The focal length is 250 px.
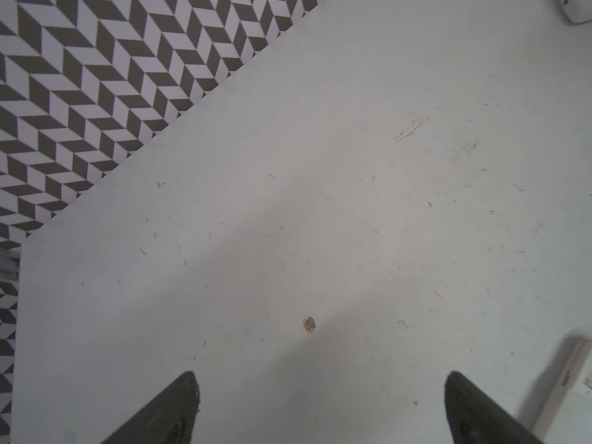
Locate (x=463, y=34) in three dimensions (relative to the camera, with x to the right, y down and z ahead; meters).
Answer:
(0.191, -0.198, 0.284)

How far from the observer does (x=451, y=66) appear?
27.1cm

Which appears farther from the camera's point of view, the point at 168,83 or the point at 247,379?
the point at 168,83

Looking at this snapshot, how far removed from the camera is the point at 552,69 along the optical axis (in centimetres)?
22.9

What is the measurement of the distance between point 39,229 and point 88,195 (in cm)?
9.5

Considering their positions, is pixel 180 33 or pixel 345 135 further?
pixel 180 33

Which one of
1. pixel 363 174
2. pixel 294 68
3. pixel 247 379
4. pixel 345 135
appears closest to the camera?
pixel 247 379

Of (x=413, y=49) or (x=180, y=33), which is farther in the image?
(x=180, y=33)

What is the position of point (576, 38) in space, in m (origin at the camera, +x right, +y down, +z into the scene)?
(0.269, -0.166, 0.234)

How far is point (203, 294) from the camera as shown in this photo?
0.256 meters

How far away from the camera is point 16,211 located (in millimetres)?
407

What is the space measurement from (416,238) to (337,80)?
22.2 cm

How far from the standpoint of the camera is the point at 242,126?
1.162ft

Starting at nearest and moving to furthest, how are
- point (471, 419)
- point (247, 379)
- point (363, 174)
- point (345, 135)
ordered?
point (471, 419) → point (247, 379) → point (363, 174) → point (345, 135)

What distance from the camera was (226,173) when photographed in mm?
322

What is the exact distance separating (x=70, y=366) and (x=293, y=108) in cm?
37.9

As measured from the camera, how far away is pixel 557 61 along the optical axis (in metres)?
0.230

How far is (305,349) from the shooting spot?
0.651 ft

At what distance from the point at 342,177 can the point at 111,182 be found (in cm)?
37.1

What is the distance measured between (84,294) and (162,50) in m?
0.322

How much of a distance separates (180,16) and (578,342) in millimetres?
516

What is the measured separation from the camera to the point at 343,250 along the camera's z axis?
0.224 m

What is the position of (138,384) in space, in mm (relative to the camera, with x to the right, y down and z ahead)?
(-151, 147, 239)
